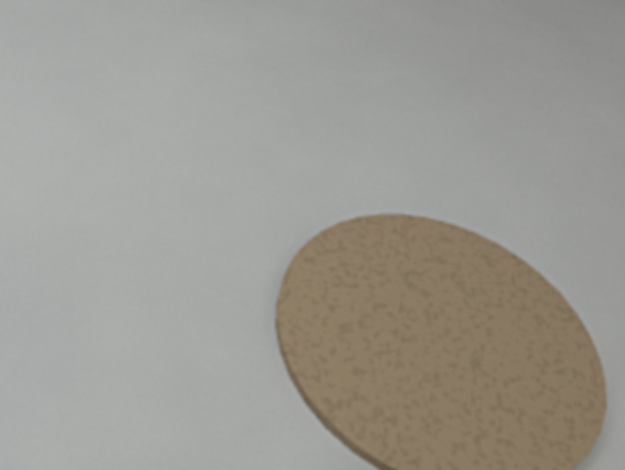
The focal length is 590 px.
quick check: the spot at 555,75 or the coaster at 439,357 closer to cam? the coaster at 439,357
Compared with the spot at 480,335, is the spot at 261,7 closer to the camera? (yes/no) no
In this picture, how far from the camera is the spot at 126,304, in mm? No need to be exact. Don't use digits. one hundred sixty-three millimetres
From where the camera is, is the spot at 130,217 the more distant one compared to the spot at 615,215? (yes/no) no
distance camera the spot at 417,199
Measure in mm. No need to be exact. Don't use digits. two hundred twenty-three millimetres
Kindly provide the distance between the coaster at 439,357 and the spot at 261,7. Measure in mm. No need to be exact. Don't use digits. two hundred twenty millimetres
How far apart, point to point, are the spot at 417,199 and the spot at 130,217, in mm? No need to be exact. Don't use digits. one hundred four millimetres
